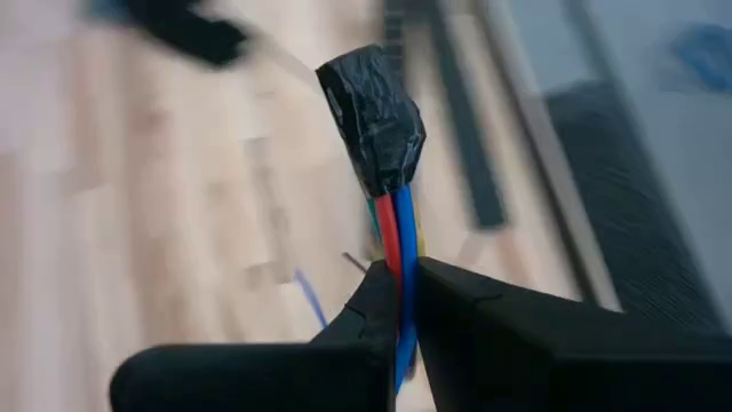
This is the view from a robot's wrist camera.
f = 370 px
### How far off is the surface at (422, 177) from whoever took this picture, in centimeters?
49cm

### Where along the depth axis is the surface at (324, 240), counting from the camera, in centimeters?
47cm

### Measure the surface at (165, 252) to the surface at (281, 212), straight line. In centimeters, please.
15cm

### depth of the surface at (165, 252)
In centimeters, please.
45cm

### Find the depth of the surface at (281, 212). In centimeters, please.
47cm

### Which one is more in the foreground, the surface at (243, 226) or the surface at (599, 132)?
The surface at (243, 226)

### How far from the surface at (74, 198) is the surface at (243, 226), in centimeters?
22cm

